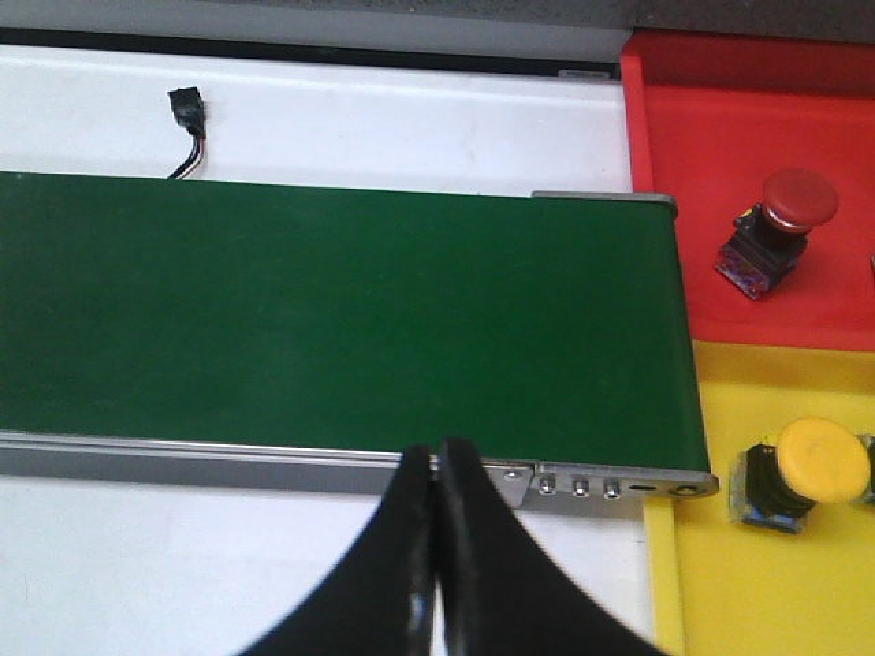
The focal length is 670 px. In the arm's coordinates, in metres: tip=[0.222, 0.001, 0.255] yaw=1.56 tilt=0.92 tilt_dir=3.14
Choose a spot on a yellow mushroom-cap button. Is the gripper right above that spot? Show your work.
Yellow mushroom-cap button: at (825, 465)
Where the gripper would land: (457, 653)
Gap right in the image ≈ 0.156 m
Gap up in the image ≈ 0.062 m
Image right, in the arm's axes = (cos(yaw), sin(yaw)) = (cos(1.56), sin(1.56)) = (0.011, 1.000)
Image up, in the arm's axes = (-sin(yaw), cos(yaw)) = (-1.000, 0.011)
Move = gap right * image right + gap up * image up = 0.156 * (0.011, 1.000) + 0.062 * (-1.000, 0.011) = (-0.060, 0.157) m
New position = tip + move = (0.222, 0.001) + (-0.060, 0.157) = (0.162, 0.158) m
Distance to move = sqrt((-0.060)^2 + 0.157^2) = 0.168 m
Lined up (within 0.02 m)? 0.168 >= 0.02, so no
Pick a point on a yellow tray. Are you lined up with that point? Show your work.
Yellow tray: at (736, 588)
Where the gripper would land: (457, 653)
Gap right in the image ≈ 0.136 m
Gap up in the image ≈ 0.026 m
Image right, in the arm's axes = (cos(yaw), sin(yaw)) = (cos(1.56), sin(1.56)) = (0.011, 1.000)
Image up, in the arm's axes = (-sin(yaw), cos(yaw)) = (-1.000, 0.011)
Move = gap right * image right + gap up * image up = 0.136 * (0.011, 1.000) + 0.026 * (-1.000, 0.011) = (-0.025, 0.136) m
New position = tip + move = (0.222, 0.001) + (-0.025, 0.136) = (0.197, 0.137) m
Distance to move = sqrt((-0.025)^2 + 0.136^2) = 0.138 m
Lined up (within 0.02 m)? 0.138 >= 0.02, so no
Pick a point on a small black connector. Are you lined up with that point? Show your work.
Small black connector: at (186, 105)
Where the gripper would land: (457, 653)
Gap right in the image ≈ -0.182 m
Gap up in the image ≈ 0.345 m
Image right, in the arm's axes = (cos(yaw), sin(yaw)) = (cos(1.56), sin(1.56)) = (0.011, 1.000)
Image up, in the arm's axes = (-sin(yaw), cos(yaw)) = (-1.000, 0.011)
Move = gap right * image right + gap up * image up = -0.182 * (0.011, 1.000) + 0.345 * (-1.000, 0.011) = (-0.347, -0.178) m
New position = tip + move = (0.222, 0.001) + (-0.347, -0.178) = (-0.125, -0.177) m
Distance to move = sqrt((-0.347)^2 + (-0.178)^2) = 0.390 m
Lined up (within 0.02 m)? 0.390 >= 0.02, so no
